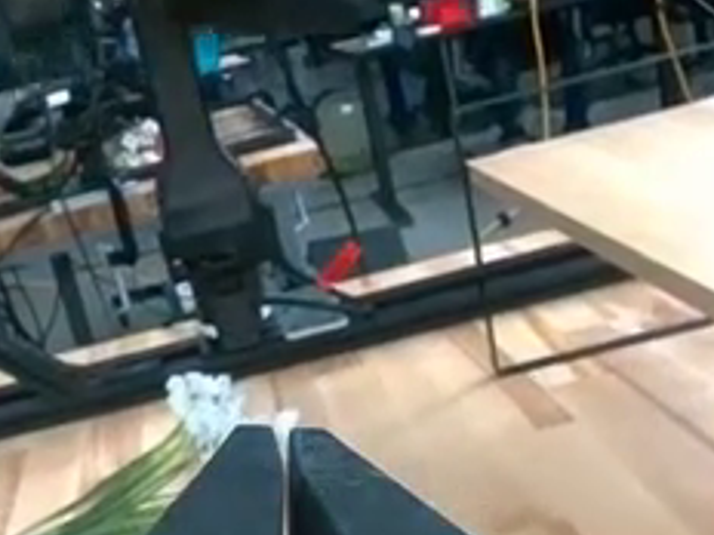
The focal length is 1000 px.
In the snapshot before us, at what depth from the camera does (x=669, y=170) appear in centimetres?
52.1

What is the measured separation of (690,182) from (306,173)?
1.255 meters

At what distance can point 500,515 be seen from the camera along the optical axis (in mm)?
519

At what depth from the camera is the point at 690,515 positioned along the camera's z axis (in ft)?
1.614

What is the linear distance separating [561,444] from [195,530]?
0.522 meters

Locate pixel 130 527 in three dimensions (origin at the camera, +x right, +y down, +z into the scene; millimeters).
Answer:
(-130, 149, 555)

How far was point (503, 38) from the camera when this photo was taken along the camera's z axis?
161.27 inches

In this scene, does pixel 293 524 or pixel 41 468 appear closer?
pixel 293 524

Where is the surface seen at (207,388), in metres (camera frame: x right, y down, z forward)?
(-0.100, 0.080, 0.652)

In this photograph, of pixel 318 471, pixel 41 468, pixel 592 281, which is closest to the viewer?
pixel 318 471

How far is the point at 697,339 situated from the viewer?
2.220 ft

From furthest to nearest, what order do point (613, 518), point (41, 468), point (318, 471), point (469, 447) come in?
point (41, 468)
point (469, 447)
point (613, 518)
point (318, 471)

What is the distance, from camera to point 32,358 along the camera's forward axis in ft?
2.481

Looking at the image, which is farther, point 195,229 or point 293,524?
point 195,229

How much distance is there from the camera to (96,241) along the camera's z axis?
1658mm

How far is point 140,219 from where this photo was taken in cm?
162.9

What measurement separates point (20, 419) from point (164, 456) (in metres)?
0.189

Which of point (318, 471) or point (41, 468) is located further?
point (41, 468)

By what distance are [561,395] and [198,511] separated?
57.8cm

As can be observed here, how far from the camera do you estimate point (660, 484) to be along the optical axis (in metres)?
0.519

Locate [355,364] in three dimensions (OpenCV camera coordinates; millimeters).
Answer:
(-4, 72, 748)

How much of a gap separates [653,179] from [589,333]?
231 mm

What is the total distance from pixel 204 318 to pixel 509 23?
341.5 centimetres
